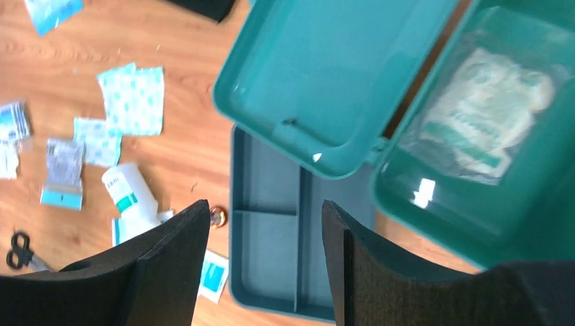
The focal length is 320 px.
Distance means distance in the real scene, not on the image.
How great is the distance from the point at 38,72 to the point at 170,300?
543mm

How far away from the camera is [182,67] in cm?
40.2

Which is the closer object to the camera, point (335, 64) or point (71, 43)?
point (335, 64)

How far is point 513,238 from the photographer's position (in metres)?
0.300

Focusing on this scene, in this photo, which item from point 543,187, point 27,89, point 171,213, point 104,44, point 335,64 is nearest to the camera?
point 335,64

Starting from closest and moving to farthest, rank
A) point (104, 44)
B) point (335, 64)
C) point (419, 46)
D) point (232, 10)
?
point (419, 46), point (335, 64), point (232, 10), point (104, 44)

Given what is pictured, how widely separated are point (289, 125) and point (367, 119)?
0.065m

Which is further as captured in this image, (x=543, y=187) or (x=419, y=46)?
(x=543, y=187)

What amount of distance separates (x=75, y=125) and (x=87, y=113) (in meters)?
0.028

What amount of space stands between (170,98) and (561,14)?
40.8 centimetres

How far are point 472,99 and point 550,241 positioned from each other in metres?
0.134

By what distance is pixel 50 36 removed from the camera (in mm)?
463

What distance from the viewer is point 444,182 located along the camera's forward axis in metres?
0.317

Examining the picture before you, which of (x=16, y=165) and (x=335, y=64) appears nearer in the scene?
(x=335, y=64)

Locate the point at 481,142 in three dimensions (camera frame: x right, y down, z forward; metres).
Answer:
(0.179, -0.018, 0.298)

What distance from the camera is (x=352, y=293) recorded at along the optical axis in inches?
3.43

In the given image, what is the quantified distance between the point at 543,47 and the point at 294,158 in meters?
0.250

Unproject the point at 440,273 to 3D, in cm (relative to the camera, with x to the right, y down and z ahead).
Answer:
(3.1, 2.2, 6.5)

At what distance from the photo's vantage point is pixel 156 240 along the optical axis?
0.092 meters

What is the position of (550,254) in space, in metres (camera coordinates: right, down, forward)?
(0.203, 0.070, 0.249)

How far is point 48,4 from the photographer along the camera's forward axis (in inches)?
18.11

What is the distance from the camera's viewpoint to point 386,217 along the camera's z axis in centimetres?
33.7

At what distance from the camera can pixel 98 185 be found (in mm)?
442
